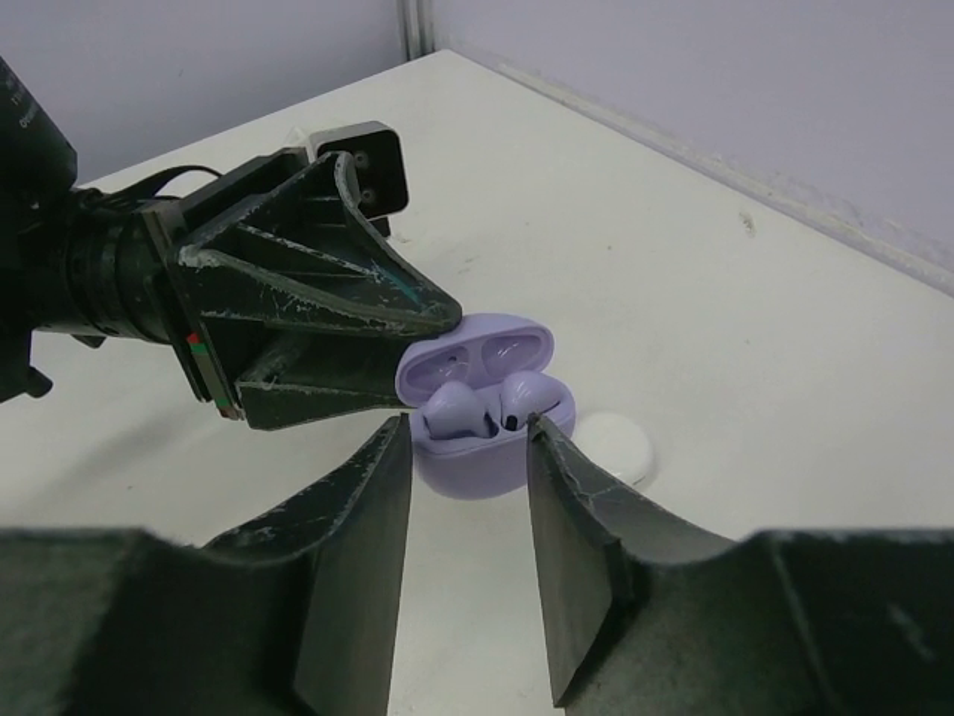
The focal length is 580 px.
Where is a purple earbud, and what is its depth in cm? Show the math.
Pixel: (528, 391)
Edges: (501, 410), (550, 379)
Span in pixels = √((550 - 501)² + (410 - 379)²) = 58 px
Physical span ≈ 1.7 cm
Distance = focal length × physical span / span in pixels = 580 × 1.7 / 58 = 17.0 cm
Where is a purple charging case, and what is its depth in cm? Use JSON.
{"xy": [492, 346], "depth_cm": 16.6}
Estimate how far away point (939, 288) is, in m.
0.432
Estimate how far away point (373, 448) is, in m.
0.117
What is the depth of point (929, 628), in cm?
3.1
